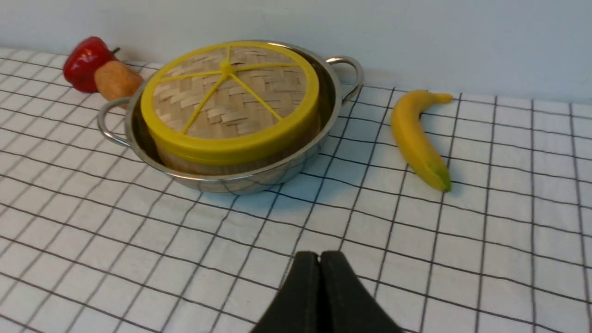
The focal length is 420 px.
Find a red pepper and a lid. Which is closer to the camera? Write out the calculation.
Red pepper: pixel (91, 54), depth ≈ 66.7 cm
Lid: pixel (229, 98), depth ≈ 49.2 cm
Depths: 49.2 < 66.7
Closer to the camera: lid
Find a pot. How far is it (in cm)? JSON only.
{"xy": [245, 183], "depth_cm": 47.8}
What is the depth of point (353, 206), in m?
0.500
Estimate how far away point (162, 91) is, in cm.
53.0
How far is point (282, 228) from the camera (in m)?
0.490
